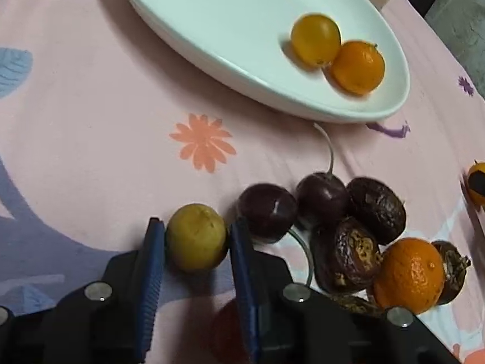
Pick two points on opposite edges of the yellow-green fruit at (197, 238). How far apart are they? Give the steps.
Real size ≈ 2.6 cm
Edge pixels: (197, 203), (197, 272)
Size in pixels = 272 - 203 = 69 px
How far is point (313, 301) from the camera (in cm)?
7.2
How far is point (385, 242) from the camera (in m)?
0.158
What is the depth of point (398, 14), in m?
0.421
